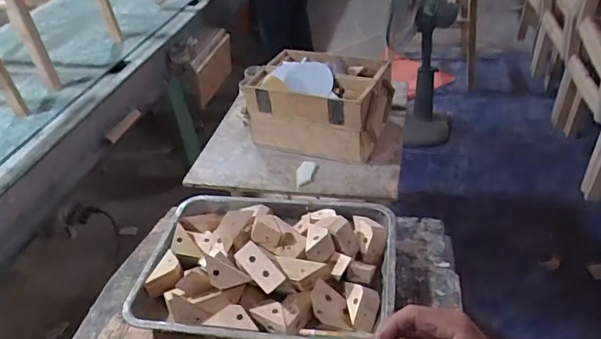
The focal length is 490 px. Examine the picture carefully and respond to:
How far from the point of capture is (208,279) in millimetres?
706

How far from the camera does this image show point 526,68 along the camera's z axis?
8.676ft

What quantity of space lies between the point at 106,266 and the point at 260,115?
1.11 metres

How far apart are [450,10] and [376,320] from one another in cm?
191.4

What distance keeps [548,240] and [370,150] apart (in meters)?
1.08

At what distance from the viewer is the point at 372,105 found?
3.919 feet

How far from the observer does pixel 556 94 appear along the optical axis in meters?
2.28

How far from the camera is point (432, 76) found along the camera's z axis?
2.64 m

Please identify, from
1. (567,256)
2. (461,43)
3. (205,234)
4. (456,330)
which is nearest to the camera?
(456,330)

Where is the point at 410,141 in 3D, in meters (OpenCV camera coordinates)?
(0.490, -0.123, 2.162)

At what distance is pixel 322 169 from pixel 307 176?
7.9 centimetres

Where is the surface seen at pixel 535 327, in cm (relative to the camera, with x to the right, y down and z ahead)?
(75.2, 50.5, 155.7)

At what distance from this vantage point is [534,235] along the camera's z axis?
1908mm

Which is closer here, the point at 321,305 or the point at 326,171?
the point at 321,305

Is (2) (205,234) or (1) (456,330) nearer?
(1) (456,330)

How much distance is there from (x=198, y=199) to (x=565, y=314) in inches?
50.81

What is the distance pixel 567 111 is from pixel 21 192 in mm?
2278

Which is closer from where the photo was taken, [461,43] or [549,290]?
[549,290]

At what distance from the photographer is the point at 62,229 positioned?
1794 millimetres

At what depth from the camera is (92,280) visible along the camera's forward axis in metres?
1.92

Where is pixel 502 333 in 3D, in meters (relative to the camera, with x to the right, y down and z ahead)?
(0.656, 0.534, 1.584)

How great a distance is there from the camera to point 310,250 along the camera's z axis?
0.73m

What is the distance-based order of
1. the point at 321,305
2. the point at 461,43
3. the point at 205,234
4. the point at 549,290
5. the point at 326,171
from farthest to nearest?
the point at 461,43 → the point at 549,290 → the point at 326,171 → the point at 205,234 → the point at 321,305
